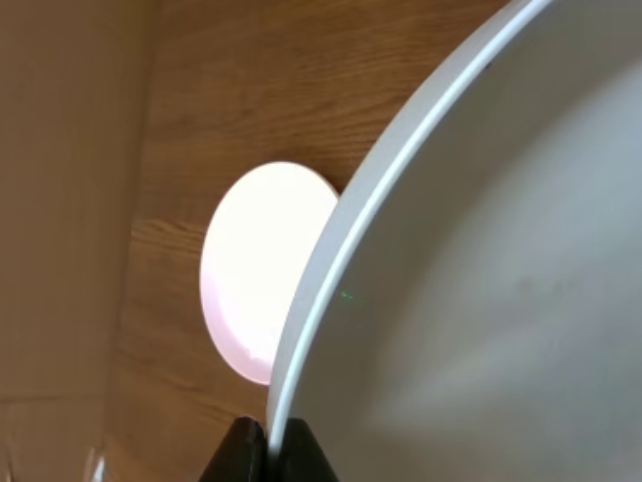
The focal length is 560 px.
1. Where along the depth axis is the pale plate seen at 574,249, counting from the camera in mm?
130 mm
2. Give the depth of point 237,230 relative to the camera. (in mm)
520 mm
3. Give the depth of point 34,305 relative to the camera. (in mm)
609 mm
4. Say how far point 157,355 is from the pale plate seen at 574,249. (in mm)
559 mm
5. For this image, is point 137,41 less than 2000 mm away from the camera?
yes
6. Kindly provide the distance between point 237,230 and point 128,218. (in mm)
232 mm
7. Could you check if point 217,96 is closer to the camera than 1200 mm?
yes
